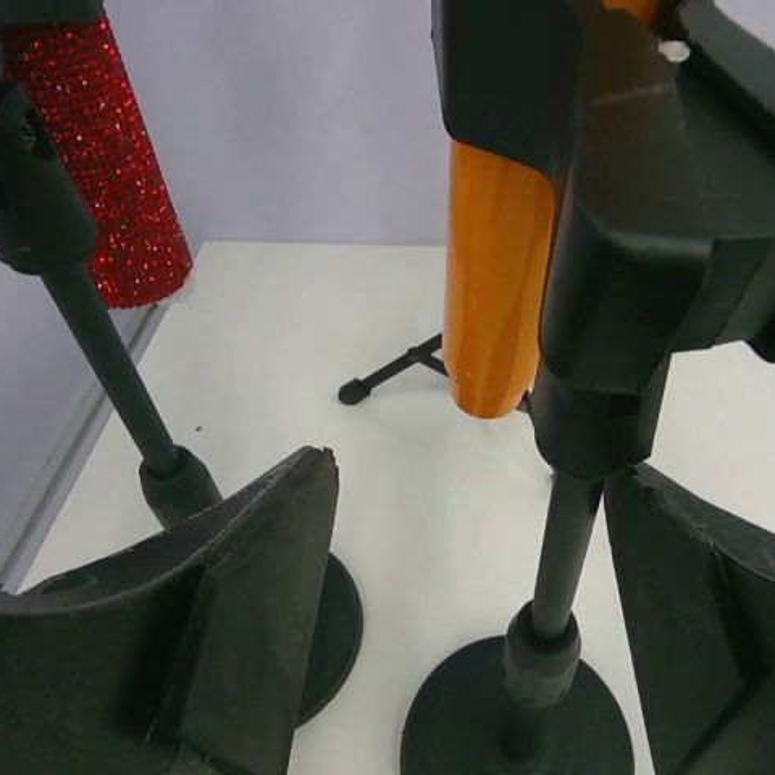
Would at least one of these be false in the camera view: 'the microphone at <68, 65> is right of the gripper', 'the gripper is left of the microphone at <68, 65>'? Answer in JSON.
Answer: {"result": "yes"}
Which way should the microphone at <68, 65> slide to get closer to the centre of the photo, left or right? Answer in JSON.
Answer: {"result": "right"}
